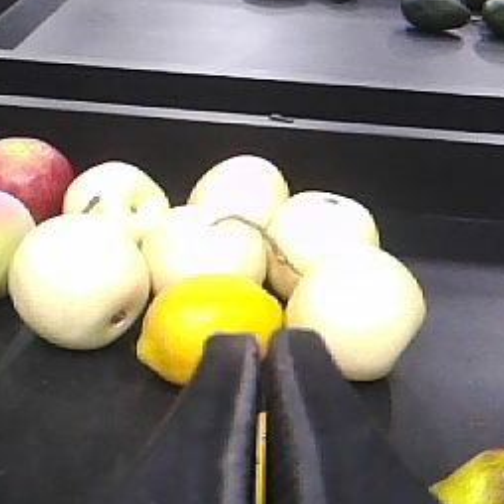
check: width of the apple at (78, 270) < 5 inches? Return JSON. -> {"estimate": true}
What's the z-distance of the lemon at (207, 304) from the camera (inches)? A rough figure will do. Return JSON. -> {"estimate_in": 23}
